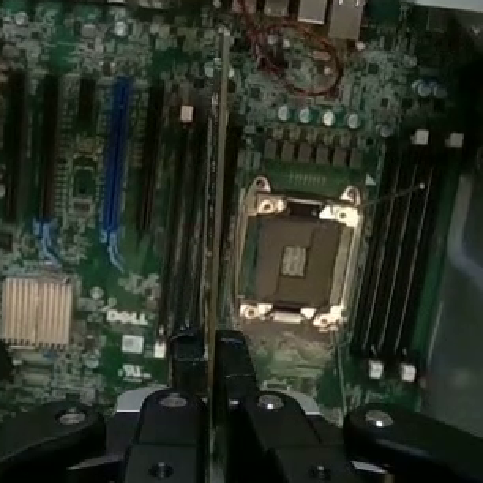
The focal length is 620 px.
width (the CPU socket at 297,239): 2.9 inches.
